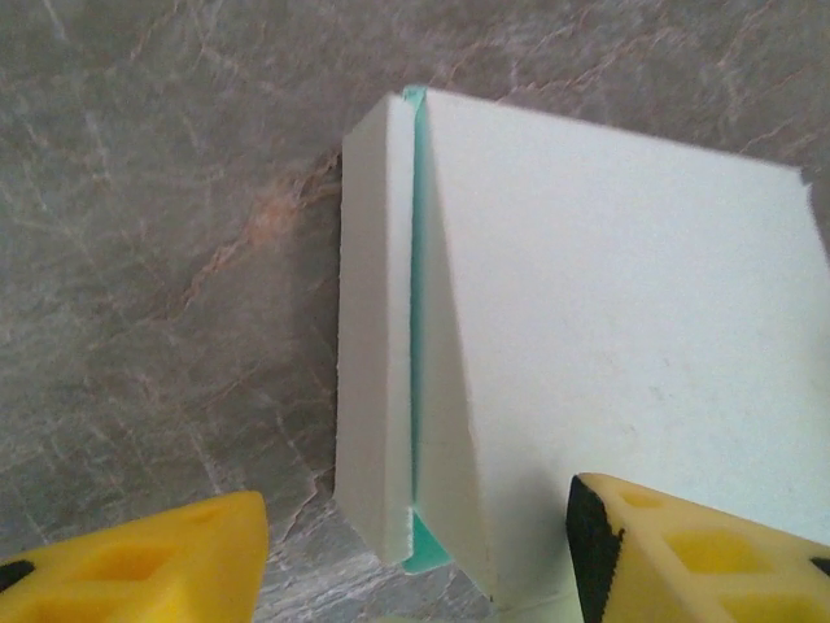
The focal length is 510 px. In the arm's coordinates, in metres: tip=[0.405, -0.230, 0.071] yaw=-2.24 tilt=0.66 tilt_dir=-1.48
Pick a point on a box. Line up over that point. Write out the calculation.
Box: pixel (610, 325)
Spot straight below the gripper: (379, 476)
Error right in the picture ≈ 0.048 m
Error up in the picture ≈ 0.031 m
Picture right, in the arm's axes = (cos(yaw), sin(yaw)) = (cos(-2.24), sin(-2.24)) = (-0.620, -0.784)
Picture up, in the arm's axes = (-sin(yaw), cos(yaw)) = (0.784, -0.620)
Move = error right × picture right + error up × picture up = 0.048 × (-0.620, -0.784) + 0.031 × (0.784, -0.620) = (-0.005, -0.057) m
New position = tip + move = (0.405, -0.230) + (-0.005, -0.057) = (0.400, -0.287) m
Length of the move = √((-0.005)² + (-0.057)²) = 0.057 m
Lined up to begin with (within 0.02 m)? 0.057 ≥ 0.02, so no
